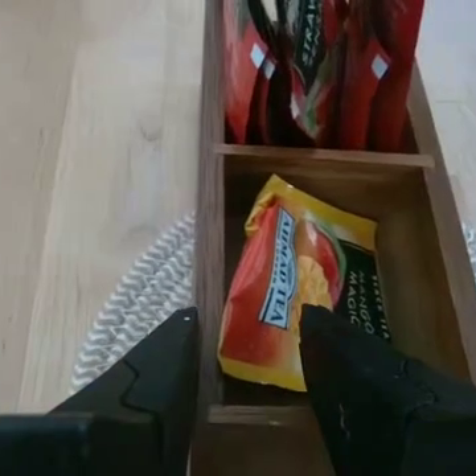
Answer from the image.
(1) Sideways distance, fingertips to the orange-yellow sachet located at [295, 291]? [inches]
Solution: 0.5 inches to the right.
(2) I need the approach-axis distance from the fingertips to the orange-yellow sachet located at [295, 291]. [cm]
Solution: 0.6 centimeters.
